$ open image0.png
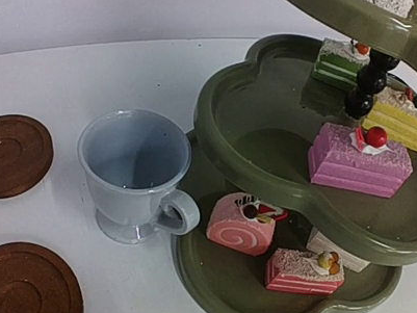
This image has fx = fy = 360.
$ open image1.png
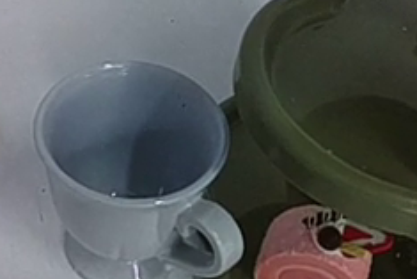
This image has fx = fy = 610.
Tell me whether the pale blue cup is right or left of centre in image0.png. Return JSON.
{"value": "left"}

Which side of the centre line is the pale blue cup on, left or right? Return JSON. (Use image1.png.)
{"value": "left"}

